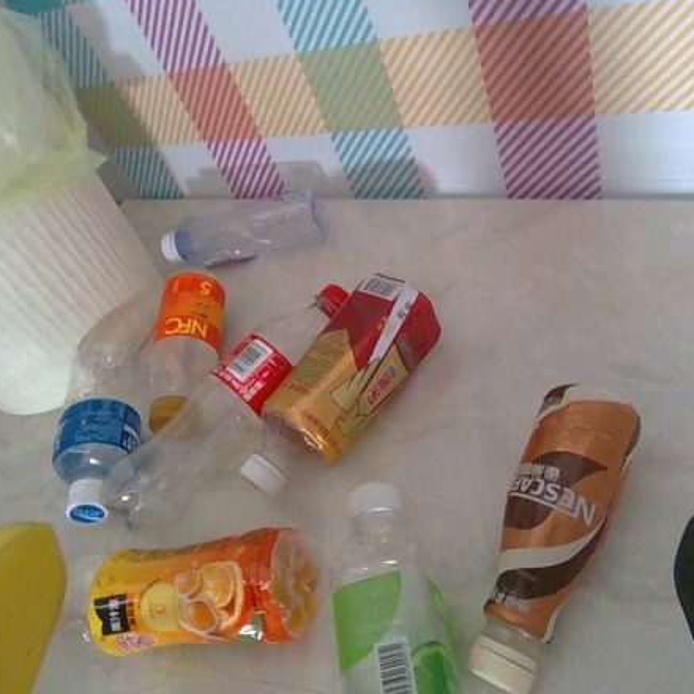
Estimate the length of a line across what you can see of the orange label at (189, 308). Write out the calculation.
Actual span ≈ 5.6 cm
Edges: (161, 303), (223, 315)
Apparent span = √((223 − 161)² + (315 − 303)²) = 63 px
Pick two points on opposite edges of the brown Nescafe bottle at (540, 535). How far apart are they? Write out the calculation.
Actual span ≈ 4.7 cm
Edges: (503, 523), (591, 553)
Apparent span = √((591 − 503)² + (553 − 523)²) = 93 px
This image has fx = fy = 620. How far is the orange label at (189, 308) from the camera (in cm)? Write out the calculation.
Depth = focal length × actual span / apparent span = 620 × 5.6 / 63 = 55.1 cm
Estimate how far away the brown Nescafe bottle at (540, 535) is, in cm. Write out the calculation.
Depth = focal length × actual span / apparent span = 620 × 4.7 / 93 = 31.3 cm
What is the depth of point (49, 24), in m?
0.683
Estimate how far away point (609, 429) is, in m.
0.341
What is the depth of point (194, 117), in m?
0.702
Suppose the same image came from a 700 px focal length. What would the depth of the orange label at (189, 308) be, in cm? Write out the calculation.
Depth = focal length × actual span / apparent span = 700 × 5.6 / 63 = 62.2 cm
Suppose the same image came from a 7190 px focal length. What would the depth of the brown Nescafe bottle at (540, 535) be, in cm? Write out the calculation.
Depth = focal length × actual span / apparent span = 7190 × 4.7 / 93 = 363.4 cm
